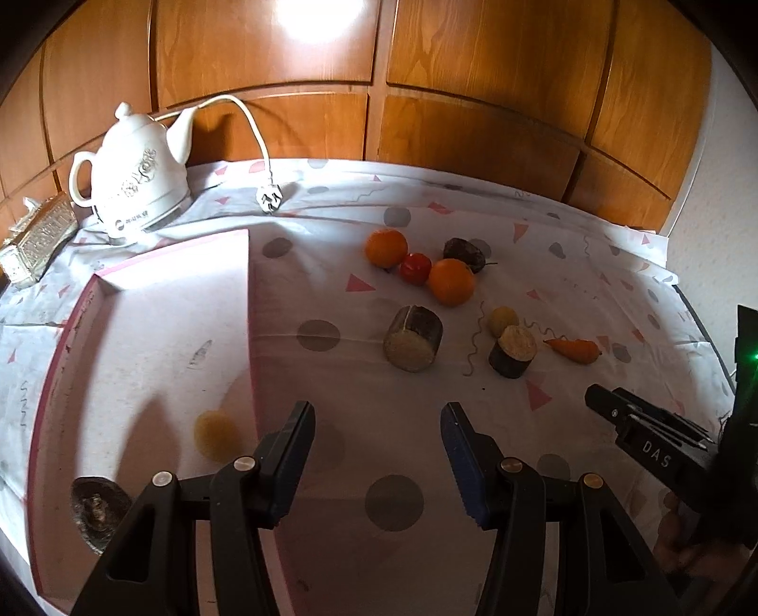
Input: Exceeds 4 centimetres in width: the red tomato? True or false?
Output: false
